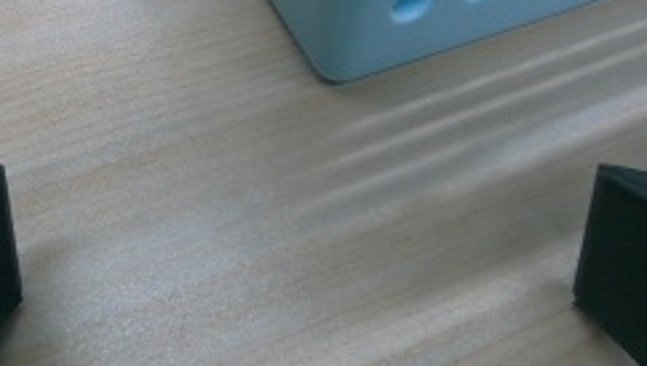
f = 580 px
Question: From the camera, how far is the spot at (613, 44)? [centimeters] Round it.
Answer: 15 cm.

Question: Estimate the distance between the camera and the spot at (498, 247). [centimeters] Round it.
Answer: 12 cm.

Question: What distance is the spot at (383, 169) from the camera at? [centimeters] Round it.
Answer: 13 cm.

